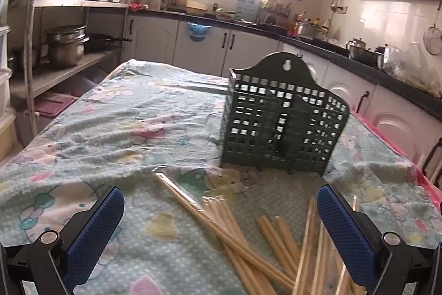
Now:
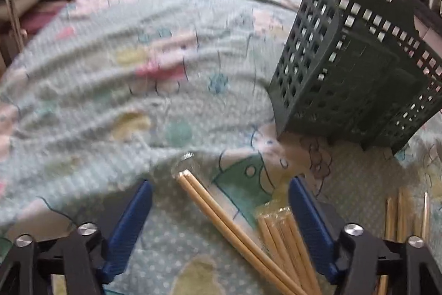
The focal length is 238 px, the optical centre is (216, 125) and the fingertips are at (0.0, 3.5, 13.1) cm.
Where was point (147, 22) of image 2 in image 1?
[141, 107]
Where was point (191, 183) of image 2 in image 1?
[163, 178]
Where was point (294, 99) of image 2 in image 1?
[223, 139]
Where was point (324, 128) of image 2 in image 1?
[250, 158]
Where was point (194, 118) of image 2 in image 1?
[167, 155]
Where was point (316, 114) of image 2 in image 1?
[241, 149]
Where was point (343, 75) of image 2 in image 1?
[254, 122]
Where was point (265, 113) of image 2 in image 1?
[213, 155]
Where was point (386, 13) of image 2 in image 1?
[287, 79]
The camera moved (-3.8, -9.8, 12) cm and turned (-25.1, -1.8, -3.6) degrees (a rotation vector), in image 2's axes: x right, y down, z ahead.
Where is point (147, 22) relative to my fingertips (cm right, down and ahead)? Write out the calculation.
Same point in image 1: (141, 107)
Lens distortion: too large to triangulate
Estimated depth ~ 26.8 cm
Right of the camera ~ -8.6 cm
Down from the camera ~ -12.8 cm
From the fingertips = (right, down, depth) - fingertips = (-8.6, -12.8, 26.8) - (0.0, 3.5, 13.1) = (-8.6, -16.3, 13.7) cm
Between the fingers? no
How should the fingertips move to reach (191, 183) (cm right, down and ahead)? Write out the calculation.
Same point in image 1: (163, 178)
Lens distortion: small
With the camera's turn undone = (163, 178) rotated by (25.1, 1.8, 3.6) degrees = (171, 69)
Shift in y = 69 - 183 = -114 px
Pixels from centre = 69 - 125 = -56 px
Depth = (focal length * move down - pixels from centre * move ahead) / shift = (238 * (-9.8) - (-56) * 12) / (-114) = (-2332.4 - (-672)) / (-114) = -1660.4 / (-114) = 14.6 cm
Right of the camera ~ -1.6 cm
Down from the camera ~ 3.7 cm
From the fingertips = (right, down, depth) - fingertips = (-1.6, 3.7, 14.6) - (0.0, 3.5, 13.1) = (-1.6, 0.2, 1.5) cm
Between the fingers? maybe
